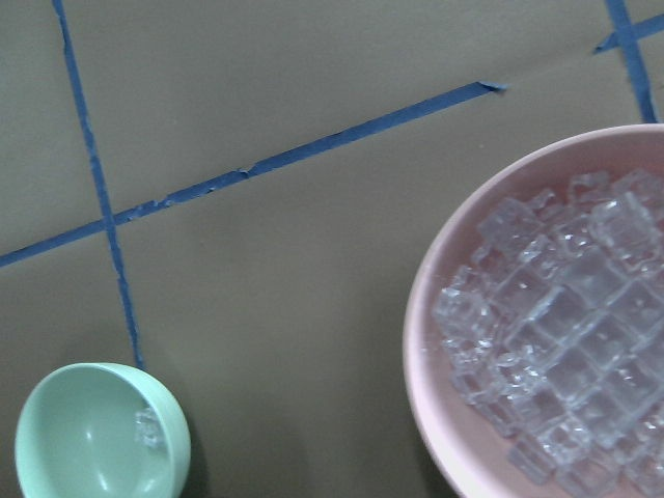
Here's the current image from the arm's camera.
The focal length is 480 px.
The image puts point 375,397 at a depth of 341 mm.
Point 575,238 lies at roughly 253 mm from the camera.
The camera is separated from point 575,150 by 222 mm.
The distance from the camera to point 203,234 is 378 mm.
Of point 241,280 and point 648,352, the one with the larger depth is point 241,280.
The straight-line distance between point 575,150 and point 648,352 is 110 mm.
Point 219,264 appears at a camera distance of 374 mm.
